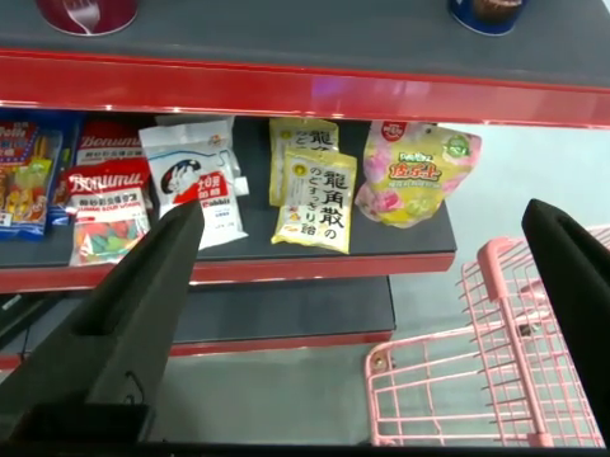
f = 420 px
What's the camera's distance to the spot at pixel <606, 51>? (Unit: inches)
15.1
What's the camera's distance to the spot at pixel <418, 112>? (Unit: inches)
14.2
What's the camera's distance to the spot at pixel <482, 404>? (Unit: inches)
44.2
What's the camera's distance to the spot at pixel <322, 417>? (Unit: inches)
42.4
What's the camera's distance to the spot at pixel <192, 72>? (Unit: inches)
12.4
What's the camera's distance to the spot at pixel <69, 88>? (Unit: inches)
12.3
